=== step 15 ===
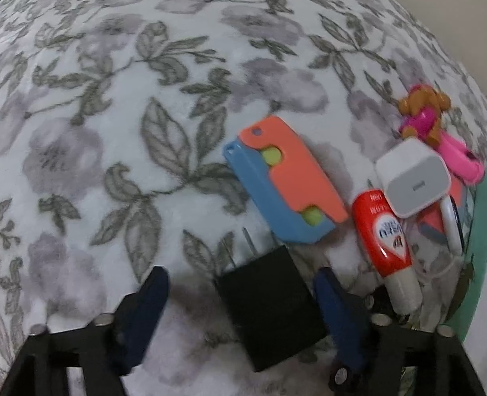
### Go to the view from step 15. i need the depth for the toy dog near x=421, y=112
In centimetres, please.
14.5 cm.

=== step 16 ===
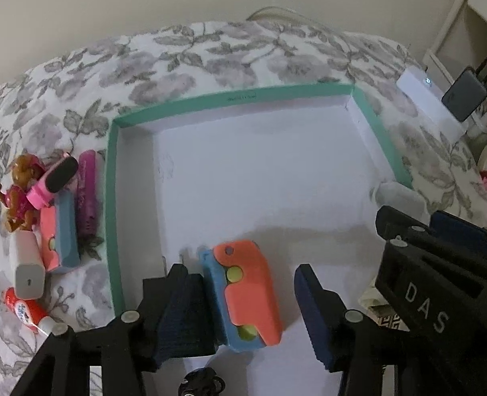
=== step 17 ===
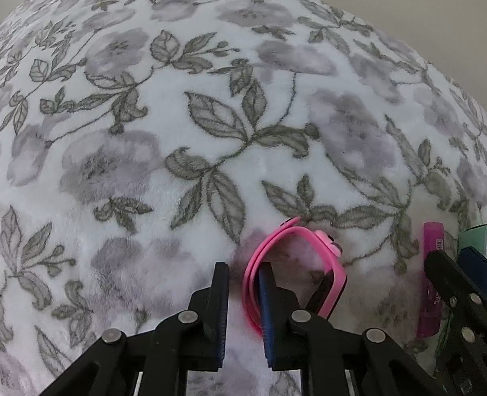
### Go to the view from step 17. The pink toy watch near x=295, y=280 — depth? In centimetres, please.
12.6 cm.

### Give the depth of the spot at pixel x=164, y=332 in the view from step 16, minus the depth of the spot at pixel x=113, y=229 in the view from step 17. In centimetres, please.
-5.3 cm.

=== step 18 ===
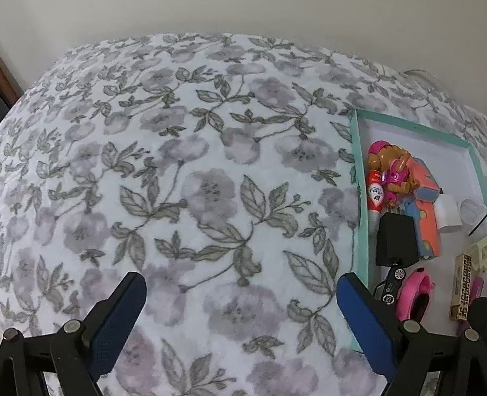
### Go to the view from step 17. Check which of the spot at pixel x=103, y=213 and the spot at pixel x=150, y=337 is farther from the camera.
The spot at pixel x=103, y=213.

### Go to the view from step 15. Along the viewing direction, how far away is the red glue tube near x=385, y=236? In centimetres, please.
12.5 cm.

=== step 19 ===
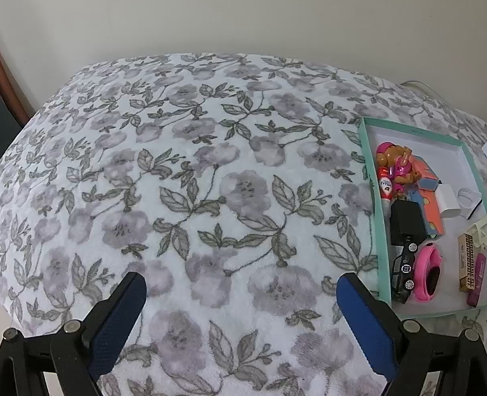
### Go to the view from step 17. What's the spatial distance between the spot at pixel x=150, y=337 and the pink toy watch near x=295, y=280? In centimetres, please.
8.3 cm.

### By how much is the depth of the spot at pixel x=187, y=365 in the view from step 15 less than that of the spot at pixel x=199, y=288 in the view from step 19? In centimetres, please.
14.1 cm.

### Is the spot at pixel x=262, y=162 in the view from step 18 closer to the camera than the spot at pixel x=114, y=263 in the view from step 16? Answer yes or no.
No.

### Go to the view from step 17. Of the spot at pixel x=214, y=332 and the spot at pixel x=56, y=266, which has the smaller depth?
The spot at pixel x=214, y=332.

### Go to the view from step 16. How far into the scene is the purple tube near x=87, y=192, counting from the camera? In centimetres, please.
17.8 cm.

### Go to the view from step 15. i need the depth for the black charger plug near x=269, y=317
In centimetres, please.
11.0 cm.

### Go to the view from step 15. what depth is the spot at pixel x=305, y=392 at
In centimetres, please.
11.0 cm.

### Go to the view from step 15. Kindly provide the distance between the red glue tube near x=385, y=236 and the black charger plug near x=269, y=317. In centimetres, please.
8.0 cm.

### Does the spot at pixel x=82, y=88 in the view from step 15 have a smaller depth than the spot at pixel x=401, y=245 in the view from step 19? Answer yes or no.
Yes.

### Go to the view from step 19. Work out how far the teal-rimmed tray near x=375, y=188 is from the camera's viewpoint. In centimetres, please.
27.8 cm.

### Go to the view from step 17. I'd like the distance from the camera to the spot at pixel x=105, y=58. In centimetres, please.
16.7 cm.

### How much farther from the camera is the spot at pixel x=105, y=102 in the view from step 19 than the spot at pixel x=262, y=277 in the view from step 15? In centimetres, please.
35.5 cm.

